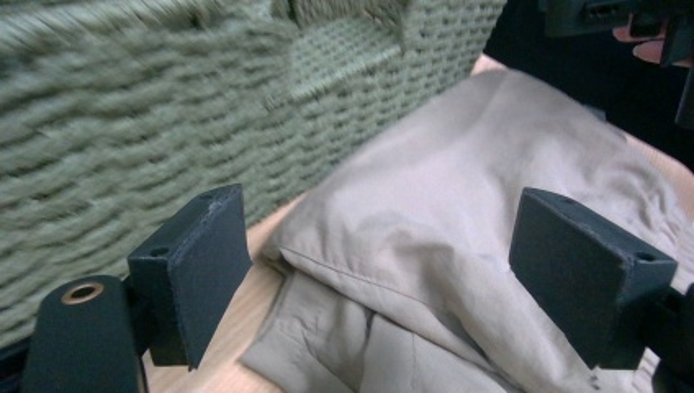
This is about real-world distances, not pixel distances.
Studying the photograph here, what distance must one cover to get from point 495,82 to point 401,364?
0.822 ft

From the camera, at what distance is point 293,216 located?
17.3 centimetres

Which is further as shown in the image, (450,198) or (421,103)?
(421,103)

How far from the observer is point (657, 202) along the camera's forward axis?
23.7cm

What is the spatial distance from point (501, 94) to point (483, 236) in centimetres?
13.9

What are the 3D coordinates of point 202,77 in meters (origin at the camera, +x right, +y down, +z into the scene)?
(-0.049, -0.040, 0.119)

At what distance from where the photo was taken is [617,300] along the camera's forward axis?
0.066m

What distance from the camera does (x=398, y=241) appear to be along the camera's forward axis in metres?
0.157

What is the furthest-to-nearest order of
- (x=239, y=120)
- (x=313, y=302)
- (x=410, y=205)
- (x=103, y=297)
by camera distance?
(x=410, y=205), (x=313, y=302), (x=239, y=120), (x=103, y=297)

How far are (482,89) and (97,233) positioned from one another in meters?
0.285

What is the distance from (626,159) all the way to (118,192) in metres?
0.311

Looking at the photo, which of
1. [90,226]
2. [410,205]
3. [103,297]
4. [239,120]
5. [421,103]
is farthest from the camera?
[421,103]

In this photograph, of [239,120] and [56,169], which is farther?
[239,120]

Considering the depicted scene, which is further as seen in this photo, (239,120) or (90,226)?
(239,120)

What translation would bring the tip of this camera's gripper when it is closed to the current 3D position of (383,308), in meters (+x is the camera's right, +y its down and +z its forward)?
(0.006, 0.040, 0.036)

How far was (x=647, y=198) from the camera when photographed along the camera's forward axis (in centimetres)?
23.6

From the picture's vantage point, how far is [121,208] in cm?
12.4

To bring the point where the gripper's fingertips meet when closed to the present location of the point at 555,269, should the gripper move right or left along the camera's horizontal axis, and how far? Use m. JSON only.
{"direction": "right", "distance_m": 0.039}

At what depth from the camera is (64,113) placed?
0.093 metres

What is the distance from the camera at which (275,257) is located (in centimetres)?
16.9

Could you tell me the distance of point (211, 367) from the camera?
5.79 inches

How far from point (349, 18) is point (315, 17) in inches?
1.50

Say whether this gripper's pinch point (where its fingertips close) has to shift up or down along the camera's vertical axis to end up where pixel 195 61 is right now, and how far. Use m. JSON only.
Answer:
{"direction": "up", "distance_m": 0.051}

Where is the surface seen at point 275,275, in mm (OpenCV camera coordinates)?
(-36, 39, 177)

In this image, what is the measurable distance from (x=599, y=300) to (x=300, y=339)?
0.121 meters

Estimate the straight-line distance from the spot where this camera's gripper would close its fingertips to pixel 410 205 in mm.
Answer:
91

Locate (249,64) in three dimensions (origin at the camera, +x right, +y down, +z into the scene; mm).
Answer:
(-36, -49, 130)
